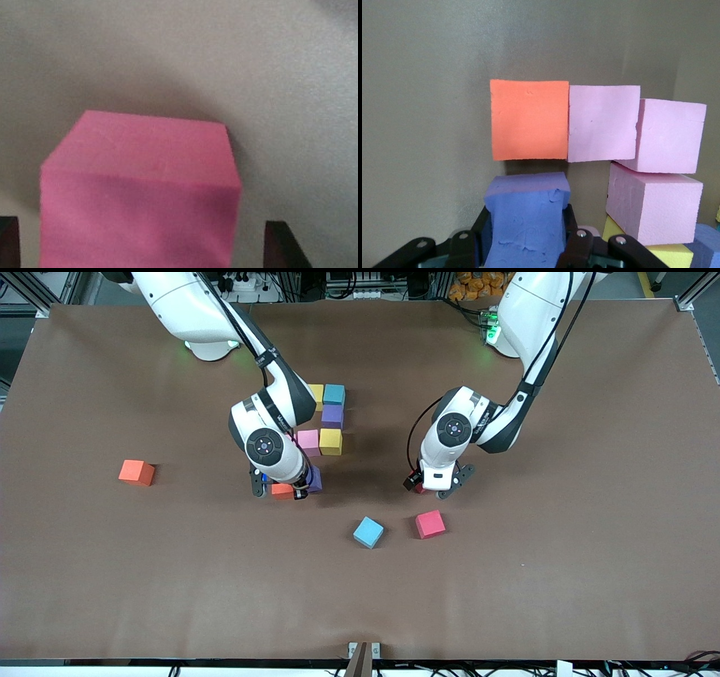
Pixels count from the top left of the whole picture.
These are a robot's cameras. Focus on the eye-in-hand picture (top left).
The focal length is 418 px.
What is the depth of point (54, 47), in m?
0.172
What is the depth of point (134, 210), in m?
0.122
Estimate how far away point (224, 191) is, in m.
0.121
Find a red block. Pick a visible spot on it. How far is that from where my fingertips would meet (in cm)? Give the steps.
Where the fingertips would meet: pixel (142, 241), depth ≈ 16.4 cm
Red block: pixel (134, 197), depth ≈ 12.2 cm
Forward = object depth - fingertip depth = 12.2 - 16.4 = -4.2 cm
Right of the fingertips ≈ 0.0 cm
Down from the fingertips ≈ -2.9 cm
Straight-line distance = √(forward² + right² + down²) = √((-4.2)² + 0.0² + (-2.9)²) = 5.1 cm
